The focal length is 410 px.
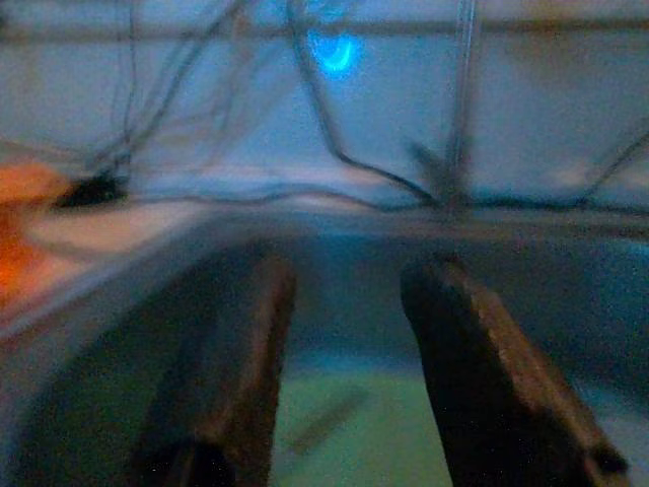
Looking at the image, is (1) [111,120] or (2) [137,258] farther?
(1) [111,120]

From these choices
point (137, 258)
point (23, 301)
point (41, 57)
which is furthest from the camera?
point (41, 57)

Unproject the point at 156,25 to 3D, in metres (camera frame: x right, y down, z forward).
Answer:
(-0.191, -0.239, 0.453)

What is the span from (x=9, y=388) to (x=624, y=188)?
1.916 ft

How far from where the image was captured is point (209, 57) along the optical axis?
1.538 feet

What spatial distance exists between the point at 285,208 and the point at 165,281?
222 mm

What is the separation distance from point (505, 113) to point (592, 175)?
129mm

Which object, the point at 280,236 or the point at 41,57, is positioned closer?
the point at 280,236

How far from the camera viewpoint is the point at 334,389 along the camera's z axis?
42.4 cm

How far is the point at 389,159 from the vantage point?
490 millimetres

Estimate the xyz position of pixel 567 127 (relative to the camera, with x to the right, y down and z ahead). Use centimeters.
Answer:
(27.5, -12.6, 45.8)

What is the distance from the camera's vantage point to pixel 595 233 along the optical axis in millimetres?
413

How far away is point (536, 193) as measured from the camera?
48.6 centimetres

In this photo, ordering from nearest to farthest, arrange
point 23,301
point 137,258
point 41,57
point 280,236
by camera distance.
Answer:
point 23,301 < point 137,258 < point 280,236 < point 41,57

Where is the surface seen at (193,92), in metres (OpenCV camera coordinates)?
(-0.161, -0.176, 0.490)

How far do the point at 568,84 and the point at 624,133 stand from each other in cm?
8.7

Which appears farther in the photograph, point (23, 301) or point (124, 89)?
point (124, 89)

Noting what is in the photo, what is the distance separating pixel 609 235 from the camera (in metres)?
0.406

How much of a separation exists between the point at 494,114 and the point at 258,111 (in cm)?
27.7

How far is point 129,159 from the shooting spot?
520mm

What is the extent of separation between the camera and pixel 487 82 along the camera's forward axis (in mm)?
449

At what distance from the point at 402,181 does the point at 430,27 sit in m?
0.166

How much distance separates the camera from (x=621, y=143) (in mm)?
457
